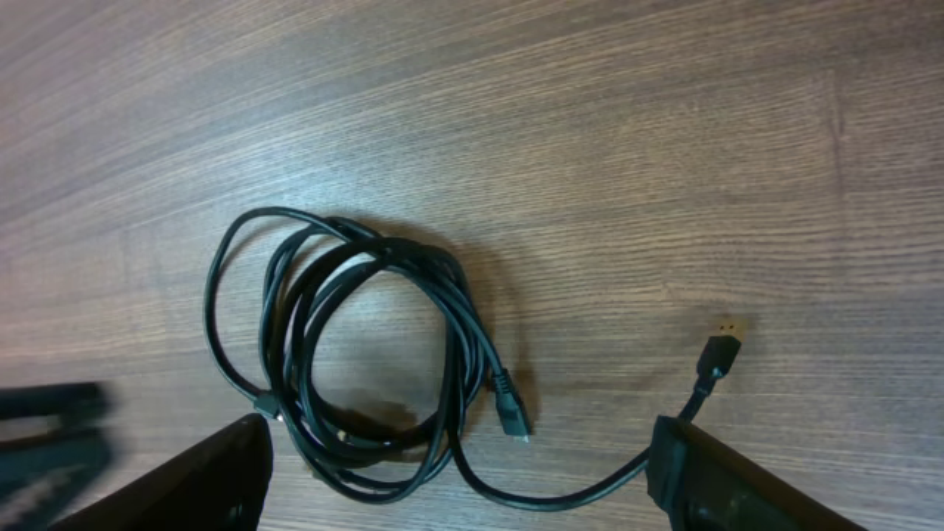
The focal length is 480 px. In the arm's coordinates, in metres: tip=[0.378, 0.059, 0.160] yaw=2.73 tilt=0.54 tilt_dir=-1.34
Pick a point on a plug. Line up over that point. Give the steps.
Plug: at (512, 415)
Spot straight below the gripper: (576, 328)
Error right in the picture ~ -0.032 m
Error up in the picture ~ -0.047 m
Picture right, in the arm's axes = (cos(yaw), sin(yaw)) = (cos(2.73), sin(2.73)) = (-0.916, 0.400)
Picture up, in the arm's axes = (-sin(yaw), cos(yaw)) = (-0.400, -0.916)
Move = error right * picture right + error up * picture up = -0.032 * (-0.916, 0.400) + (-0.047) * (-0.400, -0.916) = (0.048, 0.030) m
Target = tip + move = (0.378, 0.059) + (0.048, 0.030) = (0.426, 0.089) m
Length of the move = sqrt(0.048**2 + 0.030**2) = 0.057 m
Lined up before the move (within 0.02 m)? 0.057 >= 0.02, so no
